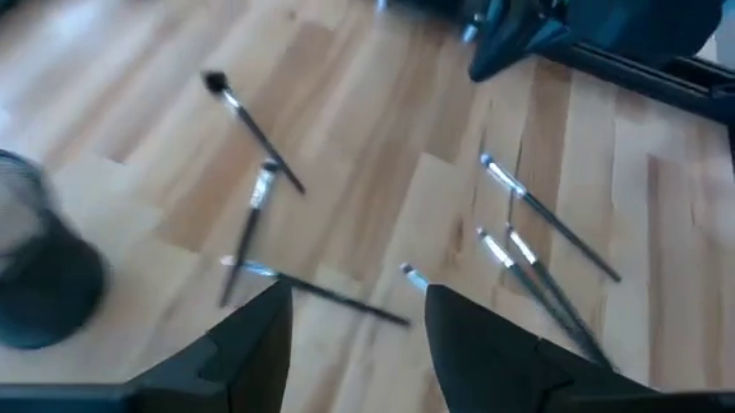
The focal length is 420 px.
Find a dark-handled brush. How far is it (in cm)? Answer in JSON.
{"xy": [498, 172], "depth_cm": 38.0}
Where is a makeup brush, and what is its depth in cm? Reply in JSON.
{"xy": [257, 268], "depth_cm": 30.6}
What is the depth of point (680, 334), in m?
0.332
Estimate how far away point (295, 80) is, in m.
0.396
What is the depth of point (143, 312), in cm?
28.1
